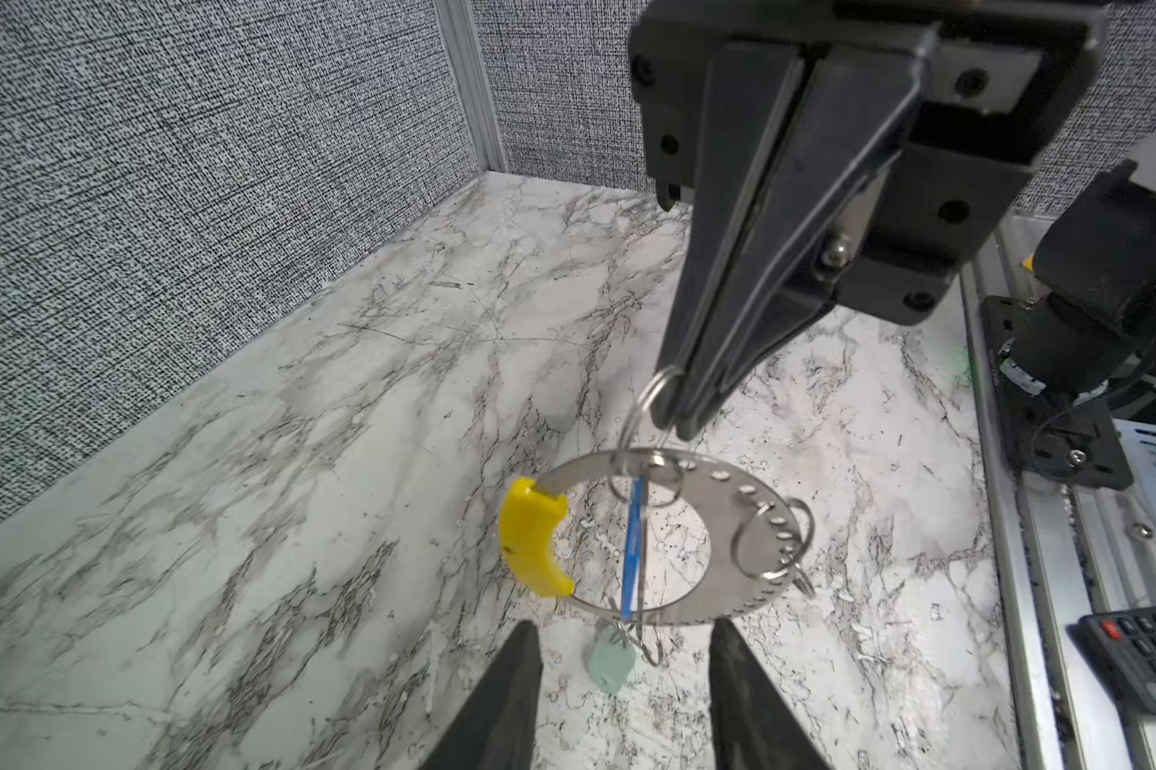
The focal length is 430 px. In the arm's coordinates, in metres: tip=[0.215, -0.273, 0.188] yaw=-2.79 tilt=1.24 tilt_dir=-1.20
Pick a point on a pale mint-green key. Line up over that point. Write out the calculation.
Pale mint-green key: at (611, 661)
Where the gripper would land: (639, 763)
Offset right in the image ≈ -0.014 m
Offset up in the image ≈ 0.045 m
Image right, in the arm's axes = (cos(yaw), sin(yaw)) = (cos(-2.79), sin(-2.79)) = (-0.939, -0.344)
Image up, in the arm's axes = (-sin(yaw), cos(yaw)) = (0.344, -0.939)
Move = offset right × image right + offset up × image up = -0.014 × (-0.939, -0.344) + 0.045 × (0.344, -0.939) = (0.029, -0.037) m
Goal = tip + move = (0.215, -0.273) + (0.029, -0.037) = (0.244, -0.310) m
Distance to move = √(0.029² + (-0.037)²) = 0.047 m
Lined up already (within 0.02 m)? 0.047 ≥ 0.02, so no
